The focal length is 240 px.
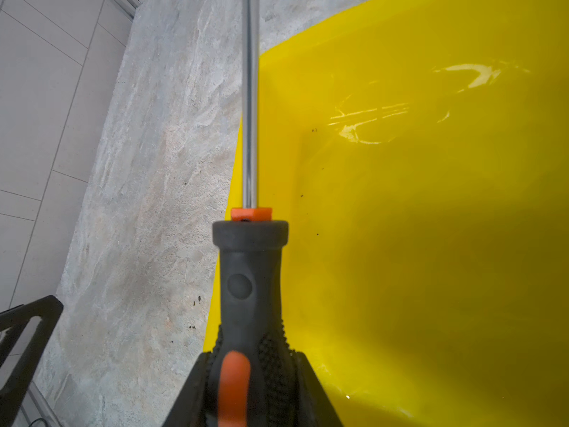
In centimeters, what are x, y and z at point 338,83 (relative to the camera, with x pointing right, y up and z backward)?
(3.5, 8.3, -17.4)

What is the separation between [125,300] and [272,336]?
1.058ft

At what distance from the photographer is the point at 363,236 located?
175 millimetres

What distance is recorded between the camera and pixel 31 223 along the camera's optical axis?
1.312 feet

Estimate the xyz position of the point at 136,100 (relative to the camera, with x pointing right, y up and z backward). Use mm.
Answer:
(-278, 197, -425)

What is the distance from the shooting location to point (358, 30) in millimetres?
139

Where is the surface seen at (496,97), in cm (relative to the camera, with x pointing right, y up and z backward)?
(12.0, 6.2, -15.8)

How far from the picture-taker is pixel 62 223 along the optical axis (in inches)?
17.26

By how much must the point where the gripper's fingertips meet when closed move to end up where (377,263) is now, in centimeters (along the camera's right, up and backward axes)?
(7.4, 2.3, -7.8)

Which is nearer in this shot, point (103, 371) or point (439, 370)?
point (439, 370)

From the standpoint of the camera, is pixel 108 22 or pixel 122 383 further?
pixel 108 22

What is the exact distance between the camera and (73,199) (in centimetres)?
45.7

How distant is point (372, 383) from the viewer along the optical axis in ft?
0.505

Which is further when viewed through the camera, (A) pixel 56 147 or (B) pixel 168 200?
(A) pixel 56 147

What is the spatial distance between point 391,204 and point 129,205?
0.362 meters

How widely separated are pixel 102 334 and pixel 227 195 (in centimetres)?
27.1

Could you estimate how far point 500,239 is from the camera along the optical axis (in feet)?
0.475

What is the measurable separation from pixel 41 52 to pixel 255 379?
2.222 ft

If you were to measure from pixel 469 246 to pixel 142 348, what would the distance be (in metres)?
0.328

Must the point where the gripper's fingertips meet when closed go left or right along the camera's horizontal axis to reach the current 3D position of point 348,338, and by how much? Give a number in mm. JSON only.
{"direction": "right", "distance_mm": 55}

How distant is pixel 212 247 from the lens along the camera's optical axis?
249mm

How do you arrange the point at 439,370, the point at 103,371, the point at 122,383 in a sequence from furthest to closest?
the point at 103,371
the point at 122,383
the point at 439,370

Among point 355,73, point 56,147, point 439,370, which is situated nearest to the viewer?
point 439,370

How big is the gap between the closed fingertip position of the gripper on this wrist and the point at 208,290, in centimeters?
16.2

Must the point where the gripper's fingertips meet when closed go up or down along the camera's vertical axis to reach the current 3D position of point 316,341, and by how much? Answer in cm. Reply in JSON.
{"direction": "down", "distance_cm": 3.2}

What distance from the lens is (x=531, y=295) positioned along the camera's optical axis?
134mm

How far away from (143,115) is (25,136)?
240 mm
